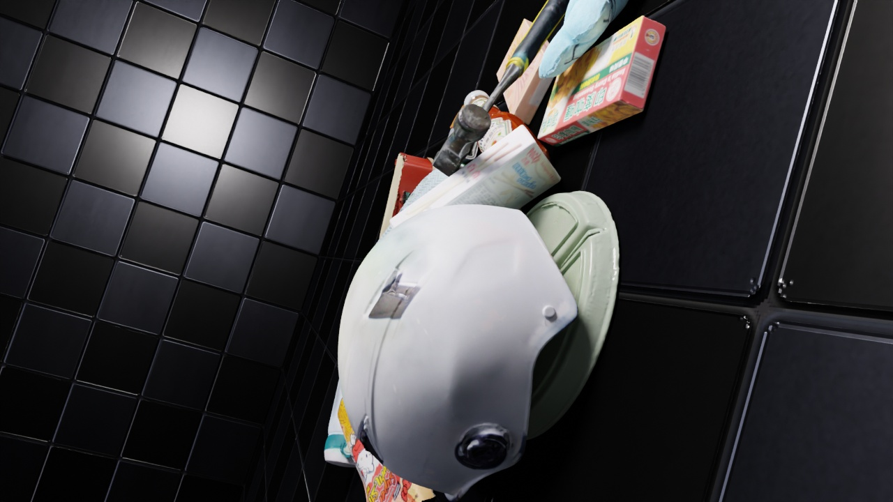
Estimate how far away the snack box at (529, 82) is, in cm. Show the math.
Edges: (546, 40), (509, 113)
True size ≈ 10.4 cm
Apparent size = √((546 - 509)² + (113 - 40)²) = 82 px
Focal length ≈ 640 px
Depth = focal length × true size / apparent size = 640 × 10.4 / 82 = 81.2 cm
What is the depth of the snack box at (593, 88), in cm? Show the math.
Edges: (539, 130), (659, 51)
True size ≈ 13.3 cm
Apparent size = √((659 - 539)² + (130 - 51)²) = 144 px
Depth = focal length × true size / apparent size = 640 × 13.3 / 144 = 59.1 cm
